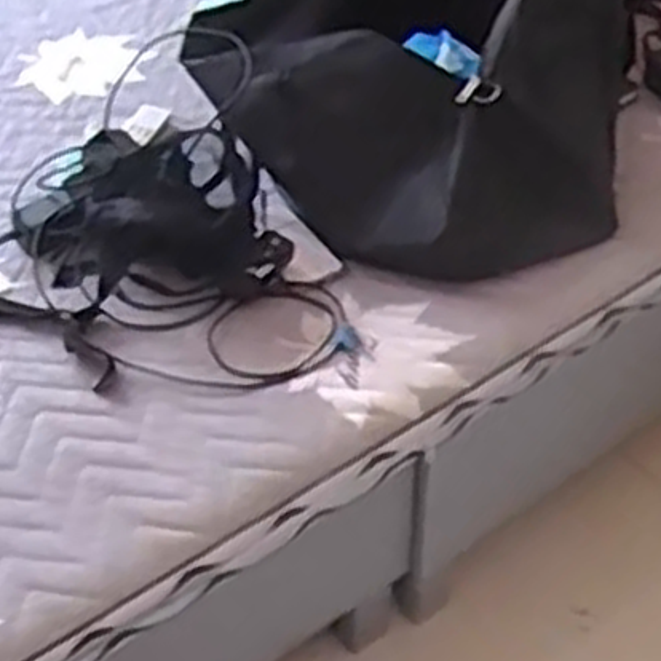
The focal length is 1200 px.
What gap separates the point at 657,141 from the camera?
1.687 m

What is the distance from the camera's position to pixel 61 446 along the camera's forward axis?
1.285m

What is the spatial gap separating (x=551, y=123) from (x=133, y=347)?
1.917 ft

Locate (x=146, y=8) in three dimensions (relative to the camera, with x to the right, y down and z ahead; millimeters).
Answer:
(-317, -557, 2030)

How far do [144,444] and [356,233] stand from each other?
1.295 ft

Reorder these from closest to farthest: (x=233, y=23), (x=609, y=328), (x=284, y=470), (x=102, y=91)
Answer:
(x=284, y=470) → (x=609, y=328) → (x=233, y=23) → (x=102, y=91)

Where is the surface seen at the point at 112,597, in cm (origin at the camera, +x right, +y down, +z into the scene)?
(-21.2, 26.0, 115.8)

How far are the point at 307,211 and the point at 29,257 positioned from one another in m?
0.361

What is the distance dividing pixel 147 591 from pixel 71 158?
2.152 feet

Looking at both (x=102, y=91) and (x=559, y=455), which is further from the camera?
(x=102, y=91)

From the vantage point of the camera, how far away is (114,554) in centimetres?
120.3

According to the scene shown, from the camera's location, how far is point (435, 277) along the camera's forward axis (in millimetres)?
1514

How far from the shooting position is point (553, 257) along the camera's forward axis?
151.2 cm

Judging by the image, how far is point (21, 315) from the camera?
1.451 metres

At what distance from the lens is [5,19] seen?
1.982 metres

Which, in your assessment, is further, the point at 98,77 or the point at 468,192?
the point at 98,77

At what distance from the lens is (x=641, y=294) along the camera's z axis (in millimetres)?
1481

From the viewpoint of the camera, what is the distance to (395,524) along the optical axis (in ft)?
4.550

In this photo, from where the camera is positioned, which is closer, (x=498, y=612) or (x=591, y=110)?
(x=591, y=110)

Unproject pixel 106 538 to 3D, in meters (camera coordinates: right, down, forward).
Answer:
(-0.230, 0.214, 1.219)

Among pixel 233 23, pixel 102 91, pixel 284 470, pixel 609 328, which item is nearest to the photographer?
pixel 284 470

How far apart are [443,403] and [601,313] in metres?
0.236

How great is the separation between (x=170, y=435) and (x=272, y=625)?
237 mm
